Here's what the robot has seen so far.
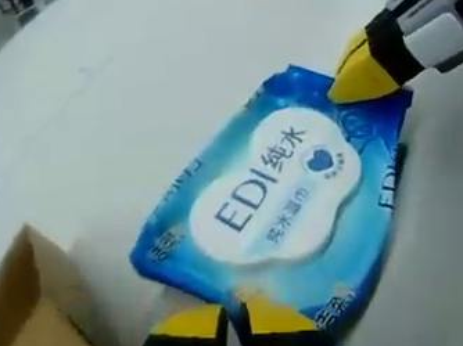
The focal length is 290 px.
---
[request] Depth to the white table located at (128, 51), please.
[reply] 0.335 metres
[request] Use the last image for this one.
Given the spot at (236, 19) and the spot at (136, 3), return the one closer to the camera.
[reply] The spot at (236, 19)
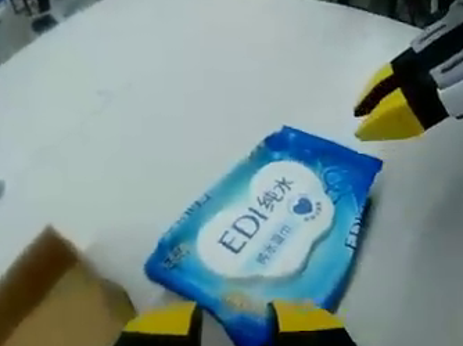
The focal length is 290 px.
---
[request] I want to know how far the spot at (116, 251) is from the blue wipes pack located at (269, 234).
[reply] 0.135 metres
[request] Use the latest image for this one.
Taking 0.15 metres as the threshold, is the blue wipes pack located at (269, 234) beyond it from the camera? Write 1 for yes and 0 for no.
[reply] 1
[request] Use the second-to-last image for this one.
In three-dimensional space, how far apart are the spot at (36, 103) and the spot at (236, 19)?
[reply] 0.294 metres
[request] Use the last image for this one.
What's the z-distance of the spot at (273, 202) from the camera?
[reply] 0.212 metres
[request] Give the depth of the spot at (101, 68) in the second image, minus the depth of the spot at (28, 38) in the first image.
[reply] -0.087 metres
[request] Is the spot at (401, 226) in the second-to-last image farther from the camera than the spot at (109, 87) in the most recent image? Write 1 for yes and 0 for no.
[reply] 0
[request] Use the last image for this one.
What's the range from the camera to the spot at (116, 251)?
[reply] 0.236 metres
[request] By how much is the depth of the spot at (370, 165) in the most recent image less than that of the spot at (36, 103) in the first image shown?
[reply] 0.119 metres
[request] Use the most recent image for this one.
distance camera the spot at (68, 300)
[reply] 0.192 metres
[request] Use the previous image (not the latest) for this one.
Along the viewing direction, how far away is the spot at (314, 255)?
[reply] 0.132 metres
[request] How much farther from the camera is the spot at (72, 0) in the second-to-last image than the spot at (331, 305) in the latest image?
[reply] 0.402 metres
